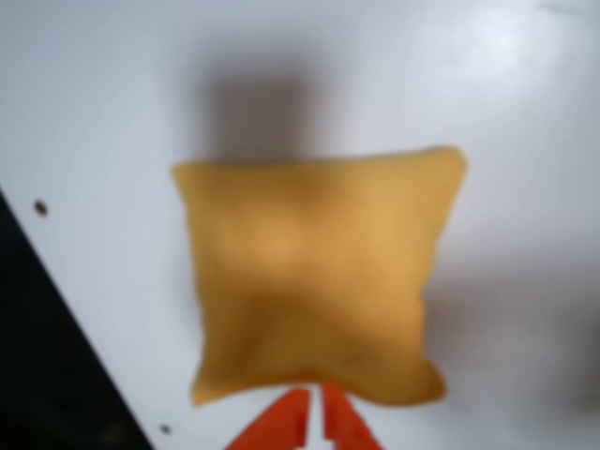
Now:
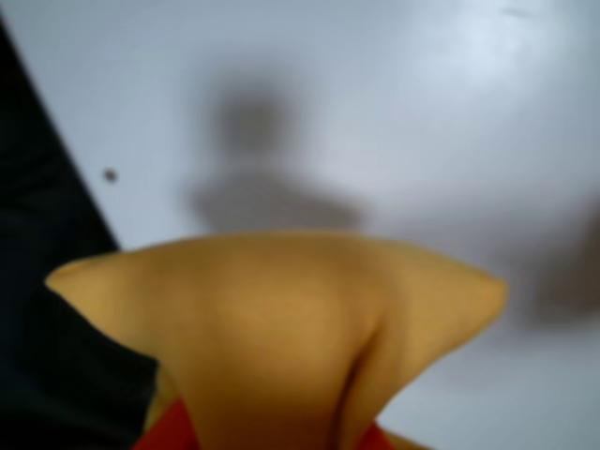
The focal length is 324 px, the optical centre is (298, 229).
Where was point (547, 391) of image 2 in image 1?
out of view
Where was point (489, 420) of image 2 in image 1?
out of view
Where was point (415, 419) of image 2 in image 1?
out of view
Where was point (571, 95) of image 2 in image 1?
out of view
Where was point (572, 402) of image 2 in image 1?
out of view
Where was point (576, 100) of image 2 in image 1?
out of view
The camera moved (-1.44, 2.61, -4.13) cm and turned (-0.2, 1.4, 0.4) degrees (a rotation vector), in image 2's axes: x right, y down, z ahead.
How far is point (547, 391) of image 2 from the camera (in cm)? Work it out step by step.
Same point in image 1: out of view, so can't triangulate
Depth: about 22.0 cm
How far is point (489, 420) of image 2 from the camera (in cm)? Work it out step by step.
Same point in image 1: out of view, so can't triangulate
Depth: about 24.3 cm
